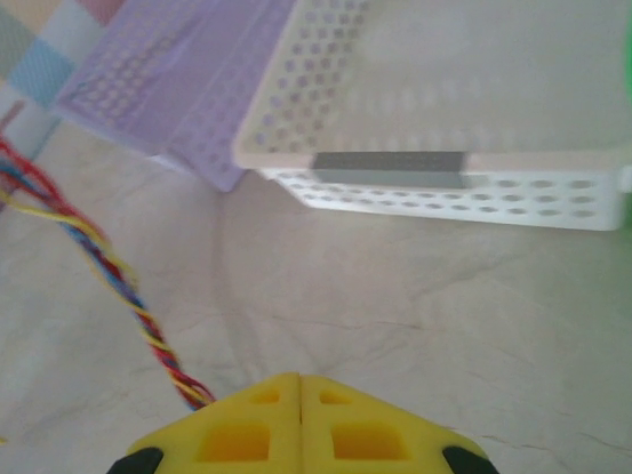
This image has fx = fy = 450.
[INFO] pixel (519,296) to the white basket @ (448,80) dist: 0.164 metres
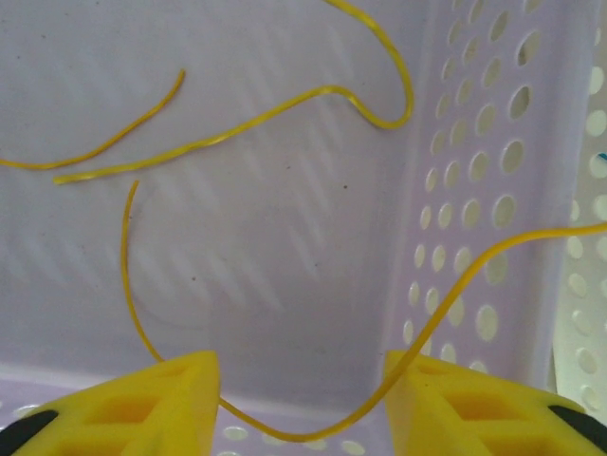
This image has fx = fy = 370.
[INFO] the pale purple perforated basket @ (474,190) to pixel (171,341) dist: 0.129 metres
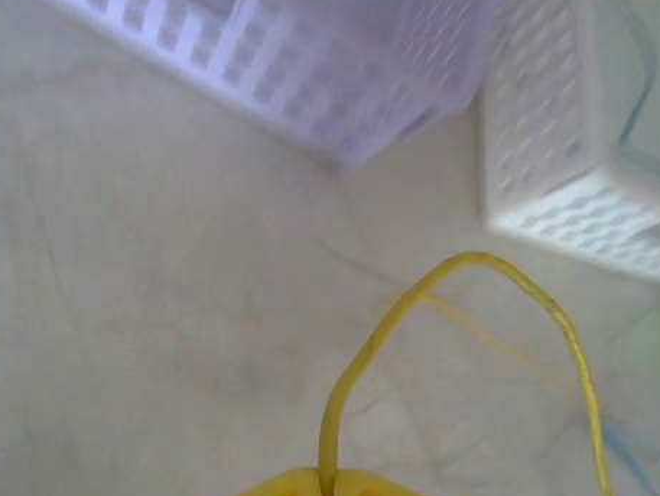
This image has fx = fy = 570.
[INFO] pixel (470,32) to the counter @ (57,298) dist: 0.197 metres
